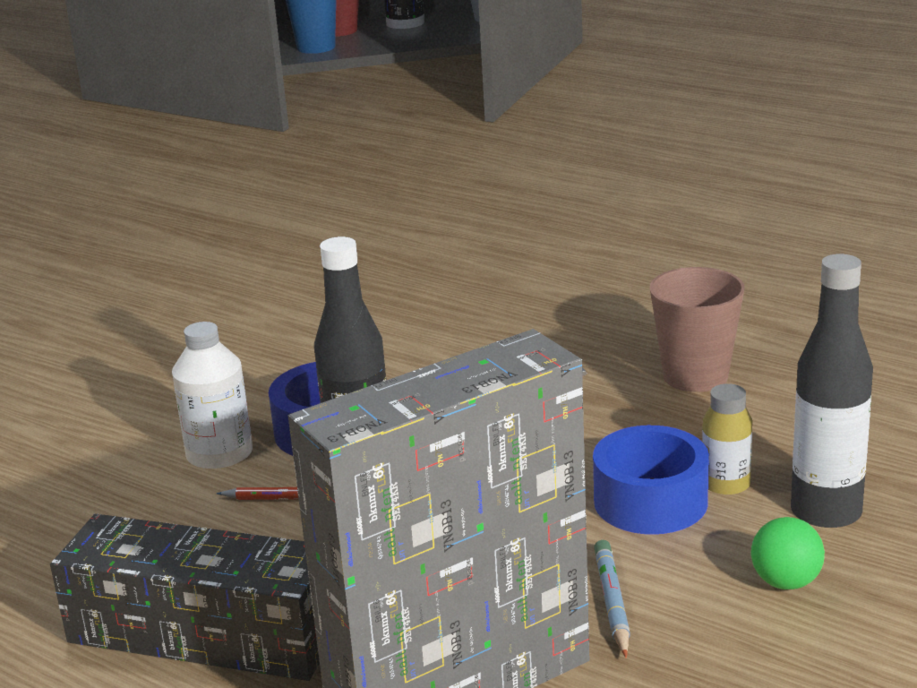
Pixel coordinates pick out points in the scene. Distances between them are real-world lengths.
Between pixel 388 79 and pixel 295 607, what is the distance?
1431mm

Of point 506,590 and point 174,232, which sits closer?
point 506,590

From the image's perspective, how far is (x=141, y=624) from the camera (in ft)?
3.901

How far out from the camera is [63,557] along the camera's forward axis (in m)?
1.193

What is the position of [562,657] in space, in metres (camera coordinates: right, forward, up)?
(0.077, 1.148, -0.231)

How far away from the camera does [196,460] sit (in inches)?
56.79

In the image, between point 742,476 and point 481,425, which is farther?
point 742,476

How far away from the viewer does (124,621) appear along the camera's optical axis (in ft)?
3.913

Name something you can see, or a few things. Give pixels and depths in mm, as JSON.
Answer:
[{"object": "bottle", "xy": [728, 440], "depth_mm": 1327}]

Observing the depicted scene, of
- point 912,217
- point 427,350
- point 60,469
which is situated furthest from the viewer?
point 912,217

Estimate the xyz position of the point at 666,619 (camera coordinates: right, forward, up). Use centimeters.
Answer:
(16.2, 120.5, -21.4)

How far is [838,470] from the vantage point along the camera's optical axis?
4.177ft

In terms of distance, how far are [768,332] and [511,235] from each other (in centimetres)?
38.5

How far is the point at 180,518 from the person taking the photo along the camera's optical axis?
1.371 meters

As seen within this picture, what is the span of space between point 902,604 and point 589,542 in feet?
0.840

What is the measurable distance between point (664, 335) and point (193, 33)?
104.4 centimetres

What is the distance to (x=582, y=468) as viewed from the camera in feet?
3.561

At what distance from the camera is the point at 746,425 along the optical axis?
1328 mm
